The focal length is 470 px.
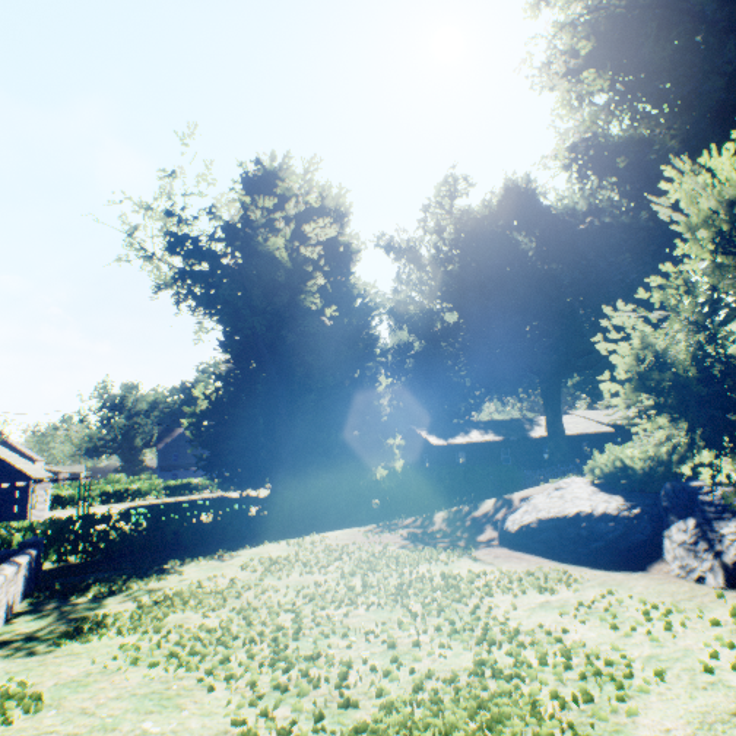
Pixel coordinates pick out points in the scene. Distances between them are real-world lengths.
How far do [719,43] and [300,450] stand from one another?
90.5ft

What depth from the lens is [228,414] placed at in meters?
28.7

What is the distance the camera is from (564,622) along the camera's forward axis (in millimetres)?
6272

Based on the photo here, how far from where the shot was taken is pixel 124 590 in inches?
401

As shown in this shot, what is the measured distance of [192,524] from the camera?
2077 cm

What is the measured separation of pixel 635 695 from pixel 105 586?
34.0 feet

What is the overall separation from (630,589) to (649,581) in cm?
53

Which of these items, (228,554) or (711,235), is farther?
(228,554)

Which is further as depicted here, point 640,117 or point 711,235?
point 640,117

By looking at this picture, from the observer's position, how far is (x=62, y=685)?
5.89 metres

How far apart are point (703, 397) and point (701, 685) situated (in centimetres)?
280

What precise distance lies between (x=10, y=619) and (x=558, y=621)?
9252 millimetres

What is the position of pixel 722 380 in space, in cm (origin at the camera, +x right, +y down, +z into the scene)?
(307, 10, 384)

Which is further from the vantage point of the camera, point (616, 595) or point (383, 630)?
point (616, 595)

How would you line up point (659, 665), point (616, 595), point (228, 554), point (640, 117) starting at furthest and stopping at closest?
1. point (640, 117)
2. point (228, 554)
3. point (616, 595)
4. point (659, 665)

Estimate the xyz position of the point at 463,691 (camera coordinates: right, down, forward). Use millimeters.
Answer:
(969, 3182, 4754)

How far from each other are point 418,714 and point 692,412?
3752 millimetres

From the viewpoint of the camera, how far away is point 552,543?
32.6 feet

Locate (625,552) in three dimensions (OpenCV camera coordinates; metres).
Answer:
(4.91, 3.47, 8.72)

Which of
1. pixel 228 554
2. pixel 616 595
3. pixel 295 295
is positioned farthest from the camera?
pixel 295 295

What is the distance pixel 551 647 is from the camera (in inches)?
220

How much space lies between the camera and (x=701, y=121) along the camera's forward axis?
19023 mm

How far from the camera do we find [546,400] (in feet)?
140
